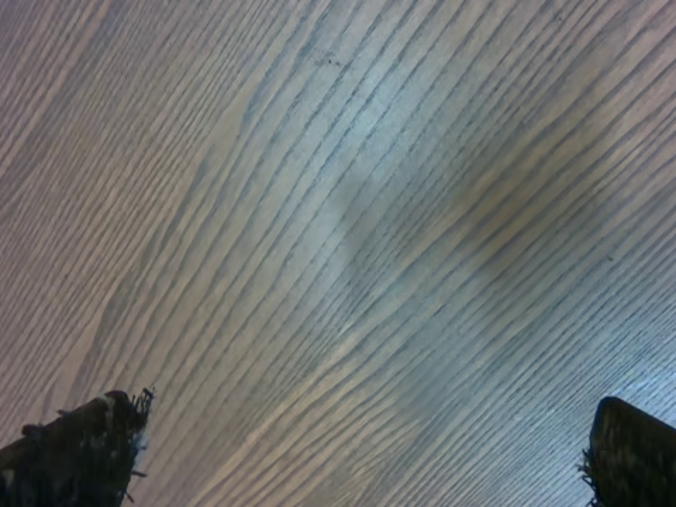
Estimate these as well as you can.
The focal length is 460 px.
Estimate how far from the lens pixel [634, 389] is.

about 230 mm

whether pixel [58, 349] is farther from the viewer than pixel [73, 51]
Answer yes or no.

yes

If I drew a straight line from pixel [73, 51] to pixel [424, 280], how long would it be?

about 232 mm

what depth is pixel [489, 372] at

about 246 mm

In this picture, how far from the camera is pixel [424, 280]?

about 244 mm

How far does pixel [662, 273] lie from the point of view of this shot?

about 215 mm

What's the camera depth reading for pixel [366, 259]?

about 249 mm

